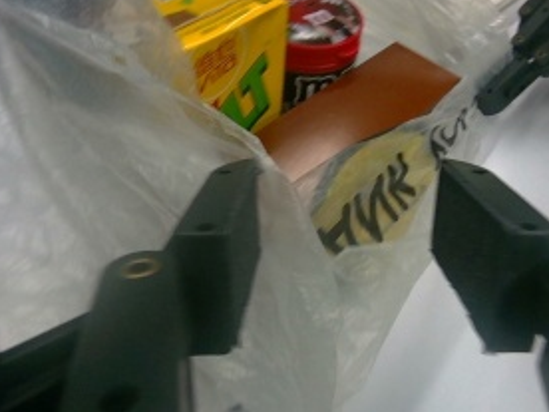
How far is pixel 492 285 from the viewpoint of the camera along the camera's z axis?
8.0 centimetres

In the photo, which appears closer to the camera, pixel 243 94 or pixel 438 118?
pixel 243 94

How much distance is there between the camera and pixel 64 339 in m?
0.072

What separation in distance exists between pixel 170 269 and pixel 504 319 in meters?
0.064

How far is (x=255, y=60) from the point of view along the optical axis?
19.0cm

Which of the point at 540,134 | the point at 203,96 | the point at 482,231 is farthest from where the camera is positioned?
the point at 540,134

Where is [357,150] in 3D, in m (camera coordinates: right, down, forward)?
(0.040, -0.026, 0.203)

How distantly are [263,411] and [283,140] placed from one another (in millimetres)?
116

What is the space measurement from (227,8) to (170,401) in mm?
158

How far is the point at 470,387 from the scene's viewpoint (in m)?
0.194

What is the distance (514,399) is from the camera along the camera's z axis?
0.625ft

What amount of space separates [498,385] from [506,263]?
6.06 inches

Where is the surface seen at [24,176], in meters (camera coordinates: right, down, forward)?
(-0.112, -0.013, 0.207)

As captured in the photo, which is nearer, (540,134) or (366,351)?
(366,351)

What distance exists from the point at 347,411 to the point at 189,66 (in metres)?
0.156

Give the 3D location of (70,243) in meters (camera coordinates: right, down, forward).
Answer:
(-0.092, 0.017, 0.206)

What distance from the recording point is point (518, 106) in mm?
324

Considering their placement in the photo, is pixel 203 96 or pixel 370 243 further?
pixel 370 243

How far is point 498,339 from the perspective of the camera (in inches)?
3.22

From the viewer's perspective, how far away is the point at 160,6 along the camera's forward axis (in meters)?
0.171

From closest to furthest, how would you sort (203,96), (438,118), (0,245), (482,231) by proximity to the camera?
(482,231) < (203,96) < (0,245) < (438,118)

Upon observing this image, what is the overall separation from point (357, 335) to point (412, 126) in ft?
0.359

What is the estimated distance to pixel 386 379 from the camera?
0.195 metres
